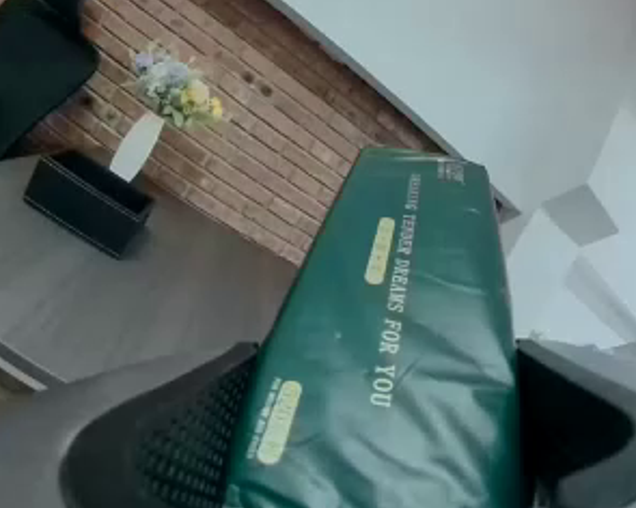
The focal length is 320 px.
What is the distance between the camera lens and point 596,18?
2.795 feet

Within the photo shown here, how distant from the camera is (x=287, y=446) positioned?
0.247 ft

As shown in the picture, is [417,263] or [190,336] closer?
[417,263]

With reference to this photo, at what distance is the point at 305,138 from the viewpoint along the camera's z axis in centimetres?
100.3

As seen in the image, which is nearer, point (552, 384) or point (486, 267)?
point (552, 384)

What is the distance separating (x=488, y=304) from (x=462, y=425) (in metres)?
0.038

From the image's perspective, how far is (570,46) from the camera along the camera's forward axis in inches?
34.78

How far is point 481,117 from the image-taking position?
0.935 meters

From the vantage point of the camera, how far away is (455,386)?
0.079m

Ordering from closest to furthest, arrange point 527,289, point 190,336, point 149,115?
point 190,336 < point 149,115 < point 527,289

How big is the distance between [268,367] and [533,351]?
0.073 m

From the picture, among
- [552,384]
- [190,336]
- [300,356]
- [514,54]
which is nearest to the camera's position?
[552,384]

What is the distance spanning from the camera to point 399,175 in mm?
125

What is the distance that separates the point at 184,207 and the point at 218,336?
0.544 m

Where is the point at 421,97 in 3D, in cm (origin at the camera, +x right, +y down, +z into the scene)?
(31.0, -47.8, 88.4)

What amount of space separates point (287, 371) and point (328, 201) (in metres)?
1.025

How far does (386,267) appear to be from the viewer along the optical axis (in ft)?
0.347

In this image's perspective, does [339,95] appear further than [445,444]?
Yes

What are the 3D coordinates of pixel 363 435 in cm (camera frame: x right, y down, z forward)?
(0.9, 4.4, 7.5)

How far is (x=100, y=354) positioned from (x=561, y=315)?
1775 millimetres

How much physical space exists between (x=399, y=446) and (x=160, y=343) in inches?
17.97

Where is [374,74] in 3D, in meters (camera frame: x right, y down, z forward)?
(0.151, -0.521, 0.839)

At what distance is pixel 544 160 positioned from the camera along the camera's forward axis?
1.027m
